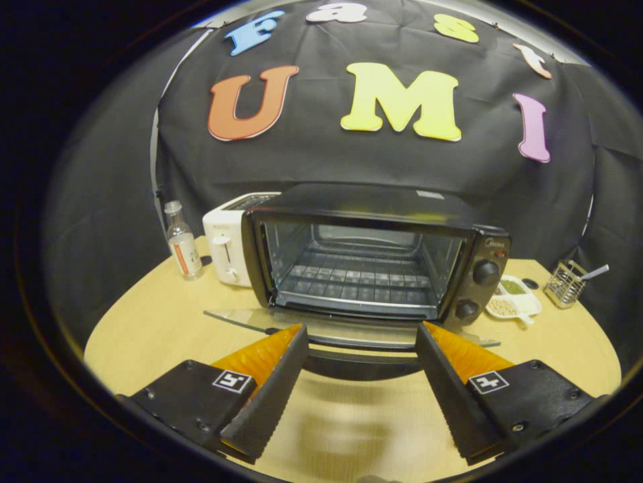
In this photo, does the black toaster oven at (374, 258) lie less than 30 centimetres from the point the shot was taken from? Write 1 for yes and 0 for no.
0

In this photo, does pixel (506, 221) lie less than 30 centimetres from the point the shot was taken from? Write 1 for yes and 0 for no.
0

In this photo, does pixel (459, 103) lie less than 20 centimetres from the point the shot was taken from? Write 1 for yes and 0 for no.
0

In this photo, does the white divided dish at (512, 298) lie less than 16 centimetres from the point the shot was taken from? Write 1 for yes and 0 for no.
0

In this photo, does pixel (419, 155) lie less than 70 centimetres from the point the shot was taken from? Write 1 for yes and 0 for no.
1

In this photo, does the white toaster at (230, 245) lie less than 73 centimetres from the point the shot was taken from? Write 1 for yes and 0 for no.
1

